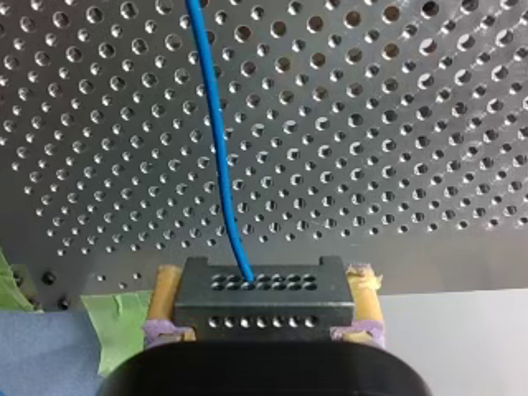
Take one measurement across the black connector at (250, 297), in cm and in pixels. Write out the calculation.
Physical span ≈ 3.8 cm
Edge pixels: (175, 297), (350, 297)
Span in the image = 350 − 175 = 175 px
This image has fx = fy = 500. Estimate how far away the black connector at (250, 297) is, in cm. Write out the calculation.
Depth = focal length × physical span / span in the image = 500 × 3.8 / 175 = 10.9 cm
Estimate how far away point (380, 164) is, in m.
0.323
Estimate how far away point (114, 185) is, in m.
0.347
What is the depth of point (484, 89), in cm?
29.0
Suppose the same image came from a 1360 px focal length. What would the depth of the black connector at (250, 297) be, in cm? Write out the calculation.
Depth = focal length × physical span / span in the image = 1360 × 3.8 / 175 = 29.5 cm
